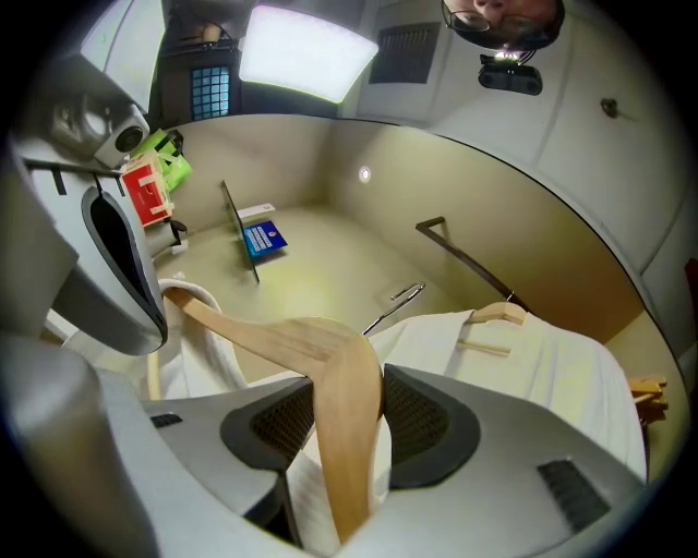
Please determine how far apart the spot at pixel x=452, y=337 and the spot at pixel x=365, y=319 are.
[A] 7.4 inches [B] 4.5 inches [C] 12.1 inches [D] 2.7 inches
C

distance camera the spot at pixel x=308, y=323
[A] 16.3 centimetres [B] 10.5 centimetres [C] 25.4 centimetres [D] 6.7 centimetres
B

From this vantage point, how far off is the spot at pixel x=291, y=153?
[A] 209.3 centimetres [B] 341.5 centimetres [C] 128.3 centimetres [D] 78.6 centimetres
D

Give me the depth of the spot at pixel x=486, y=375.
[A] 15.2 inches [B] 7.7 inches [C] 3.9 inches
B

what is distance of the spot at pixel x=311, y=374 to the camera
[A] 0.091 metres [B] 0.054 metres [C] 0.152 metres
A

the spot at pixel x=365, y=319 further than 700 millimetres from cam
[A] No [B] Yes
A

